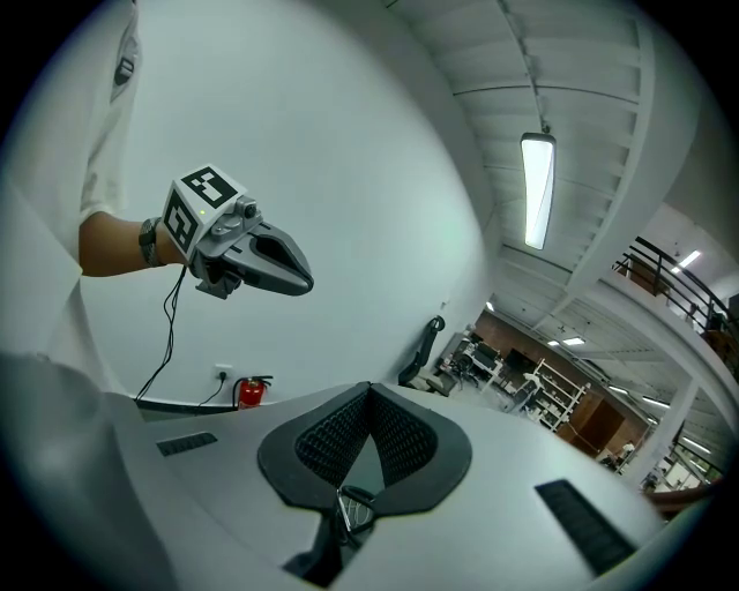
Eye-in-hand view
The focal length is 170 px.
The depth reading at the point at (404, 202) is 0.92 metres.
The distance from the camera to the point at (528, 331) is 4.66 metres.
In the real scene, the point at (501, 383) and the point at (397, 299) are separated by 6.69 metres, point to point.
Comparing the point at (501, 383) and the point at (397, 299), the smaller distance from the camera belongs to the point at (397, 299).
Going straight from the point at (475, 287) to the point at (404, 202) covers 1.85 metres.
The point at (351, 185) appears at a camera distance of 0.71 metres.
